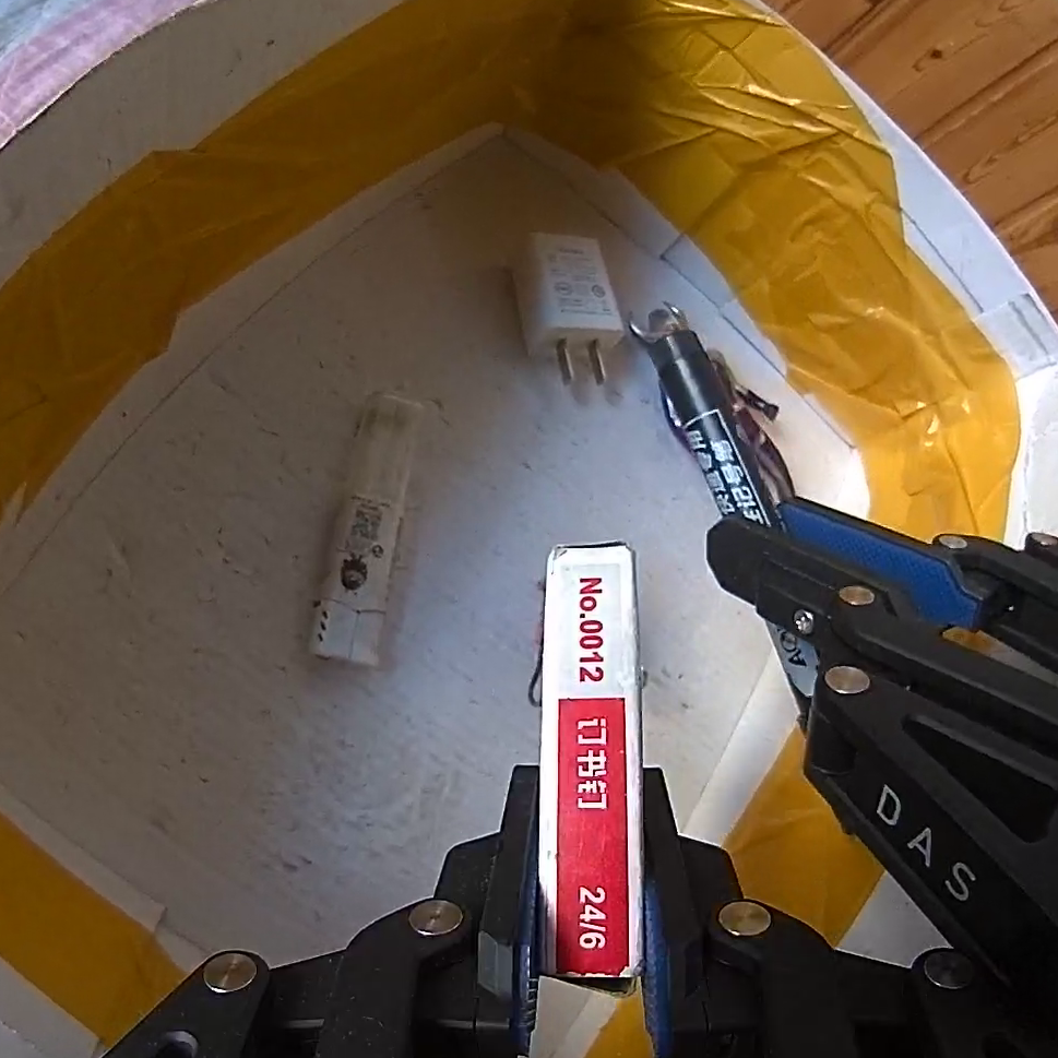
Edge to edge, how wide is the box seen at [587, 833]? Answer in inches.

Somewhere near 0.6 in.

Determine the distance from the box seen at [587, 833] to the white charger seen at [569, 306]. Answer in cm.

approx 17.7 cm

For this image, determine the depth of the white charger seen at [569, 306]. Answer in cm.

20.8 cm.

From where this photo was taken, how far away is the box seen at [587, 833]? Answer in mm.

Maybe 91 mm.

